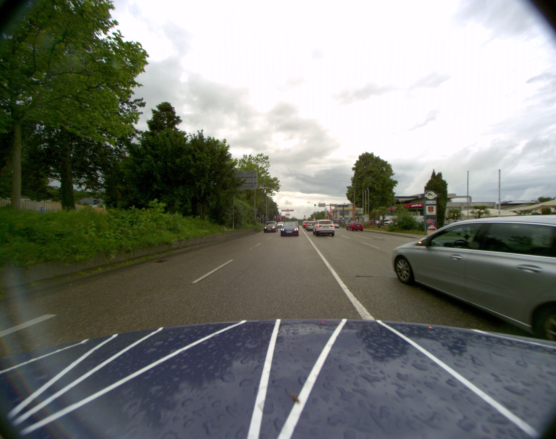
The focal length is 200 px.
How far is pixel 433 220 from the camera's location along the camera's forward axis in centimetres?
2173

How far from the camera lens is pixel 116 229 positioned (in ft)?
27.2

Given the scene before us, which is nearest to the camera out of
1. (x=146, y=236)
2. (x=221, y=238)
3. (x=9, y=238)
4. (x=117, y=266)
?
(x=9, y=238)

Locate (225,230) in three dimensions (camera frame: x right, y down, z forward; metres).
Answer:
(-4.83, 0.82, 17.54)

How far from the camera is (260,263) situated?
7773 millimetres

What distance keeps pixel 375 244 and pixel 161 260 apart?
41.0ft

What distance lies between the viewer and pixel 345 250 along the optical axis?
10.5 meters

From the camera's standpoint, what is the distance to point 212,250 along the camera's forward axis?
11595 mm

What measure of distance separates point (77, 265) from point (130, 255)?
1.86 meters

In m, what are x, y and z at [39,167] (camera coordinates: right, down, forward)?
(-18.17, -4.07, 14.82)

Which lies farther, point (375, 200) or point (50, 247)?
point (375, 200)

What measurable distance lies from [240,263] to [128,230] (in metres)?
5.22

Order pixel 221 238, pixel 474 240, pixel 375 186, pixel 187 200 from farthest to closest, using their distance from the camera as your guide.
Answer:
pixel 375 186 → pixel 187 200 → pixel 221 238 → pixel 474 240

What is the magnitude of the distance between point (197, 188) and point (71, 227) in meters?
8.99

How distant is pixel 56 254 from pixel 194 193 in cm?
1095

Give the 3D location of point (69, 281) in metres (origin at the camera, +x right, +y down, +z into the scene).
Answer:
(-5.92, 1.68, 5.51)

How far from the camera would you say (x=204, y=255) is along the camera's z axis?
998 cm

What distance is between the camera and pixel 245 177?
21310 mm

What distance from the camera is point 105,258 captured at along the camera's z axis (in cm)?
659

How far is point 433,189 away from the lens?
74.3 feet

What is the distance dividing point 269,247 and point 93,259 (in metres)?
8.17

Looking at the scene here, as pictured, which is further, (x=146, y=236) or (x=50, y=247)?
(x=146, y=236)

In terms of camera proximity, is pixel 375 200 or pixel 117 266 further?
pixel 375 200
